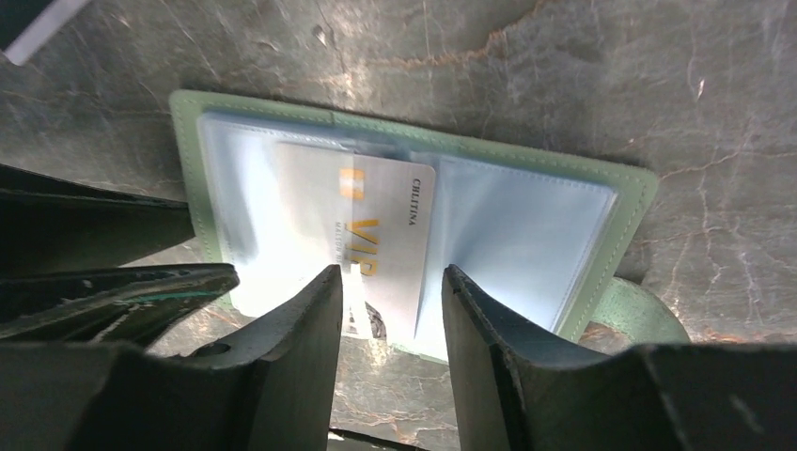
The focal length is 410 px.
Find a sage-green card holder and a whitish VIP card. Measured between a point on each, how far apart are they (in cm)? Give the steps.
Sage-green card holder: pixel (535, 216), depth: about 13.3 cm
Whitish VIP card: pixel (355, 197), depth: about 14.3 cm
Offset across the image: about 6.0 cm
Depth offset = 14.3 - 13.3 = 1.0 cm
Straight-line distance = sqrt(offset across the image^2 + depth offset^2) = sqrt(6.0^2 + 1.0^2) = 6.1 cm
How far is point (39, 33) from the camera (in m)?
0.148
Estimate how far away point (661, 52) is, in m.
0.103
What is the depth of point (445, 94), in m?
0.123
